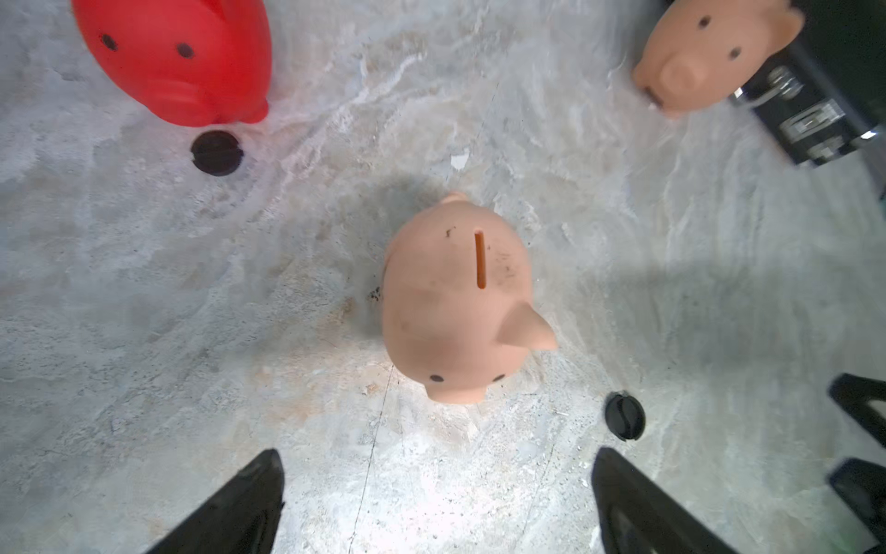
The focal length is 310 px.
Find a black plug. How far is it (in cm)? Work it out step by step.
Pixel: (217, 153)
Endpoints: (208, 174), (225, 131)
Size in the image = √((225 − 208)² + (174 − 131)²) = 46 px
Real size ≈ 3.6 cm
Depth = focal length × real size ÷ size in the image = 310 × 3.6 ÷ 46 = 24.3 cm
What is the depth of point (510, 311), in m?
0.167
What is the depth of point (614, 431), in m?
0.268
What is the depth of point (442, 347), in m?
0.165
